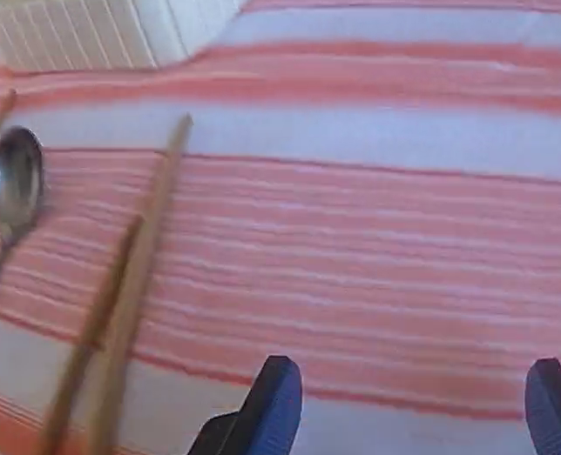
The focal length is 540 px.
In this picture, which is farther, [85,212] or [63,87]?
[63,87]

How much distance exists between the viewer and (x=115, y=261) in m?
0.183

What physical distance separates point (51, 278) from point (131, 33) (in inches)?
4.82

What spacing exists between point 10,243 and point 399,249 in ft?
0.505

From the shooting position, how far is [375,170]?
180 millimetres

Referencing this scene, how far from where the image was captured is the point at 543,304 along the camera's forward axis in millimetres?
135

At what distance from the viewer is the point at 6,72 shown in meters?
0.305

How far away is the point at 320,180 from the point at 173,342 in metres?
0.073

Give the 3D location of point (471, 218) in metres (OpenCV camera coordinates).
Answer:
(0.059, -0.003, 0.159)

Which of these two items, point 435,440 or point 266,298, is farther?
point 266,298

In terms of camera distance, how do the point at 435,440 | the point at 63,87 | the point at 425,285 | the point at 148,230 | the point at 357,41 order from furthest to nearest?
the point at 63,87
the point at 357,41
the point at 148,230
the point at 425,285
the point at 435,440

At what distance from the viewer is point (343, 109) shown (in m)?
0.203

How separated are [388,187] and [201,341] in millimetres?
78

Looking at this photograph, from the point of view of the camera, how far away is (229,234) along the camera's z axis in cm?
17.8

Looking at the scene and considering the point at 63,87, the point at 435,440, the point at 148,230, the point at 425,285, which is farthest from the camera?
the point at 63,87

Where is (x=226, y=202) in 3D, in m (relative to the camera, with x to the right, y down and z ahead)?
(-0.019, -0.009, 0.187)

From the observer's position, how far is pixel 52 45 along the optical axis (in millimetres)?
265

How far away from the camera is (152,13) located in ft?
0.754

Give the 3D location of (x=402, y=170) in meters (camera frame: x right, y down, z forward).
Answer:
(0.041, -0.020, 0.177)

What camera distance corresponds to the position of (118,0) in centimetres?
22.6

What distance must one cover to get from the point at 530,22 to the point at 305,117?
11.5 centimetres

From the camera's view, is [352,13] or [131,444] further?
[352,13]

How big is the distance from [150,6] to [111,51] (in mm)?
39
